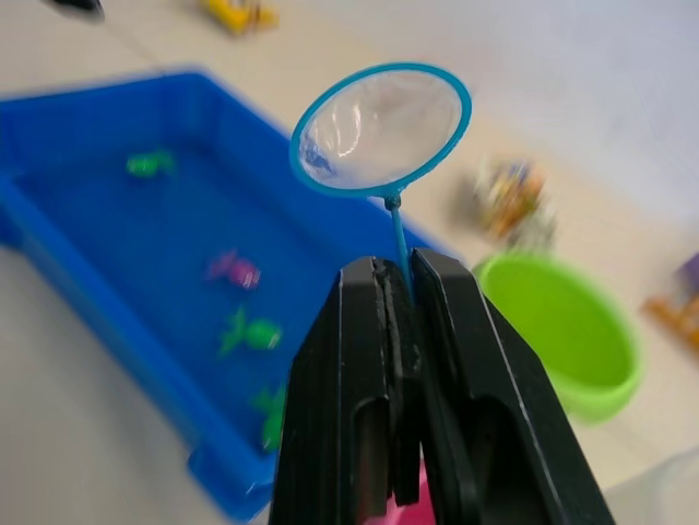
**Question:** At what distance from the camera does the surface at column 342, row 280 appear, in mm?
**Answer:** 76mm.

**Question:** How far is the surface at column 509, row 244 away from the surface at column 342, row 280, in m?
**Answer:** 0.415m.

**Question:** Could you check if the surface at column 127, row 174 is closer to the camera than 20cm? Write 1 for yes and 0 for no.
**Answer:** 0

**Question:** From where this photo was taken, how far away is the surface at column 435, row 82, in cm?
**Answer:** 17.4cm.

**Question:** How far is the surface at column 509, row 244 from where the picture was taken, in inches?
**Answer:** 17.9in.

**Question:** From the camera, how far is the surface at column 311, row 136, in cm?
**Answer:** 17.8cm.

